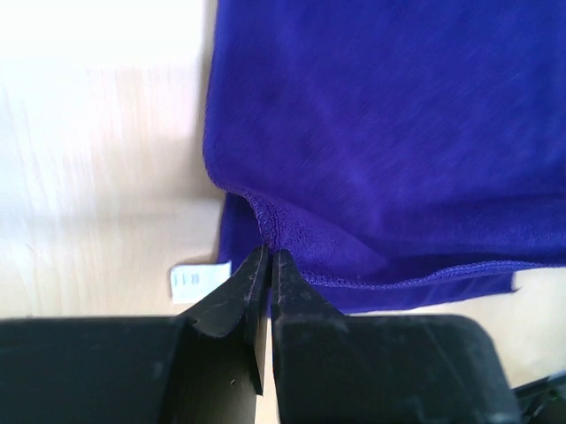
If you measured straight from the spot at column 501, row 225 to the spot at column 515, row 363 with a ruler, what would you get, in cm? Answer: 23.3 centimeters
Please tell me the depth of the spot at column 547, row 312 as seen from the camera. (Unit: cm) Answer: 38.1 centimeters
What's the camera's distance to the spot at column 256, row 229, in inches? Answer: 7.8 inches
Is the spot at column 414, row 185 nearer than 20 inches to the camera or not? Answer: yes
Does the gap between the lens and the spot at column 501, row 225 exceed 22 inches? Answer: no
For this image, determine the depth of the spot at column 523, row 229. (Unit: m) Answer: 0.264 meters
